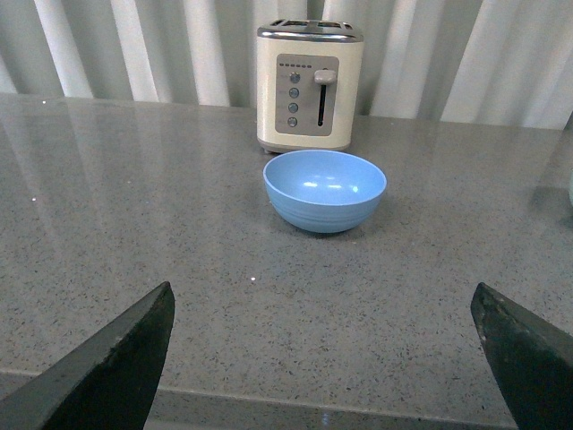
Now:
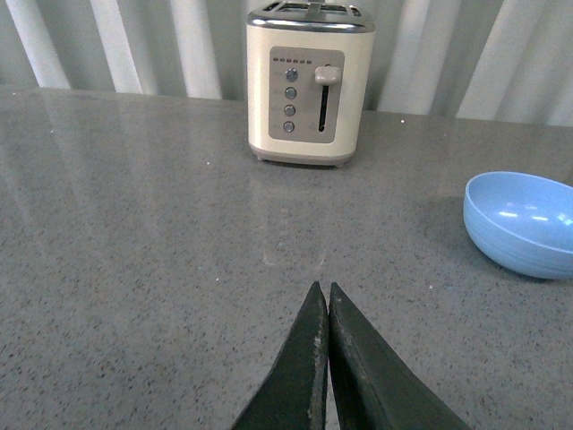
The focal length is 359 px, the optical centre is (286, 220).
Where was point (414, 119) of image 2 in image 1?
[402, 122]
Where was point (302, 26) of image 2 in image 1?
[303, 37]
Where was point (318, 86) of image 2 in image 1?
[317, 86]
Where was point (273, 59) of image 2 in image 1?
[279, 64]
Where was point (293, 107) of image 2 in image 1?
[296, 104]
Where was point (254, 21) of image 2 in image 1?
[263, 33]
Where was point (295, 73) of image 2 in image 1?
[298, 75]
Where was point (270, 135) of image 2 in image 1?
[277, 130]
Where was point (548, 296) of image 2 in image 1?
[508, 250]
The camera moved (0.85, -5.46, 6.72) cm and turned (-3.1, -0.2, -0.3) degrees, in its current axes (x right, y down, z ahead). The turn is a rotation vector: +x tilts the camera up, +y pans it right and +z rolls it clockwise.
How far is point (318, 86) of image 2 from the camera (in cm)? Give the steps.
In image 1: (317, 86)
Lens distortion: small
Without the rotation = (317, 86) rotated by (3.1, 0.2, 0.3) degrees = (320, 64)
Shift in y = 64 − 86 = -22 px
Pixels from centre = 64 − 220 = -156 px
Depth = (focal length × move down − pixels from centre × move ahead) / shift = (359 × (-5.46) − (-156) × 6.72) / (-22) = (-1960.14 − (-1048.32)) / (-22) = -911.82 / (-22) = 41.4 cm
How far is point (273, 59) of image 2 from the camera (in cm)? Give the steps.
In image 1: (279, 64)
Lens distortion: small
Without the rotation = (279, 64) rotated by (3.1, 0.2, 0.3) degrees = (281, 40)
Shift in y = 40 − 59 = -19 px
Pixels from centre = 40 − 220 = -180 px
Depth = (focal length × move down − pixels from centre × move ahead) / shift = (359 × (-5.46) − (-180) × 6.72) / (-19) = (-1960.14 − (-1209.6)) / (-19) = -750.54 / (-19) = 39.5 cm
